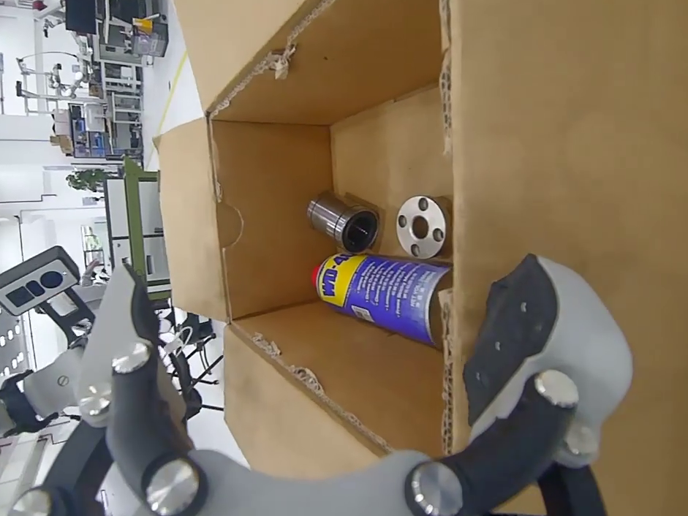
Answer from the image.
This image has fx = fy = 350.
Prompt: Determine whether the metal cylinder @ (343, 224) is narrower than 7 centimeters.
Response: yes

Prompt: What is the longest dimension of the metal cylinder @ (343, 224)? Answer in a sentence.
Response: From one end to the other, the metal cylinder @ (343, 224) is roughly 8.5 centimeters.

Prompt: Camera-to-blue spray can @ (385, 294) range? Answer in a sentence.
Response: The camera sees the blue spray can @ (385, 294) at a depth of 29.5 centimeters.

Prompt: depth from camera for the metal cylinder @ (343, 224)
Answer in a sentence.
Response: In this image, the depth of the metal cylinder @ (343, 224) is roughly 36.0 centimeters.

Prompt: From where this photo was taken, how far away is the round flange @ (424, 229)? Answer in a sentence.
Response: The estimated depth of the round flange @ (424, 229) from the camera is 31.8 centimeters.

